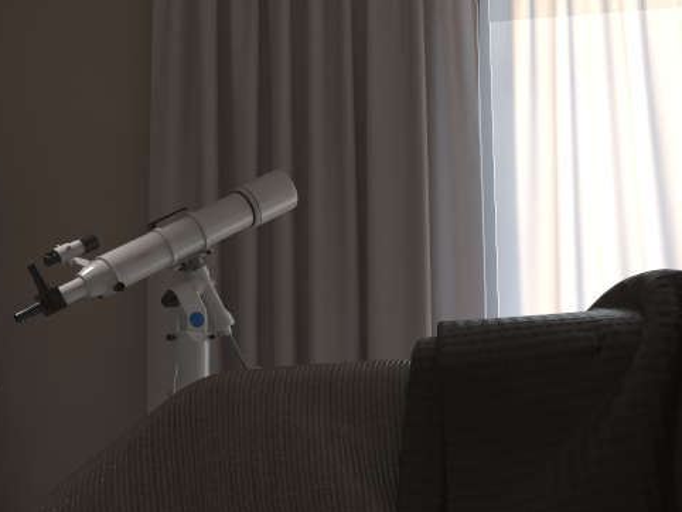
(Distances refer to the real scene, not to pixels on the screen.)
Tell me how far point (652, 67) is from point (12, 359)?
7.36 ft

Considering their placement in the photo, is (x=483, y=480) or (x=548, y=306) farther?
(x=548, y=306)

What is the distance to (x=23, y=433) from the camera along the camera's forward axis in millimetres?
4086

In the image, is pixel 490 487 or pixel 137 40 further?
pixel 137 40

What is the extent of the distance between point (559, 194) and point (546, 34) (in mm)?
521

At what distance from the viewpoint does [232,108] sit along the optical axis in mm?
4073

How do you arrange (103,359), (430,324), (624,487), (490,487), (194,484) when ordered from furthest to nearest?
(103,359), (430,324), (194,484), (490,487), (624,487)

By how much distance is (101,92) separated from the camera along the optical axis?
427 centimetres

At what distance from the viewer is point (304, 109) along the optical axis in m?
4.10

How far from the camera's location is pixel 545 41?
4008 millimetres

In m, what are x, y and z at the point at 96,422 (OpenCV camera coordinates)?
(-0.75, 0.52, 4.06)

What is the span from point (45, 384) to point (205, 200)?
0.78 meters

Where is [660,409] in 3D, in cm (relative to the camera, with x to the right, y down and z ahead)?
(16, 8, 61)

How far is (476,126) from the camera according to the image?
157 inches

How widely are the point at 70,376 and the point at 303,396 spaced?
3500mm

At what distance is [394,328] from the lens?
12.4 feet

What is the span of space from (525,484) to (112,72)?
382cm

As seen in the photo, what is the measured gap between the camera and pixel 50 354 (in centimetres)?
412

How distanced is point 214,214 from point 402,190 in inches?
29.6

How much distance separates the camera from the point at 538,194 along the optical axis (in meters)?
3.92

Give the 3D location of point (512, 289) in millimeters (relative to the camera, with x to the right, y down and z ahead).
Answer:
(543, 105, 3916)

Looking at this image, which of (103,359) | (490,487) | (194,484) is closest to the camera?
(490,487)
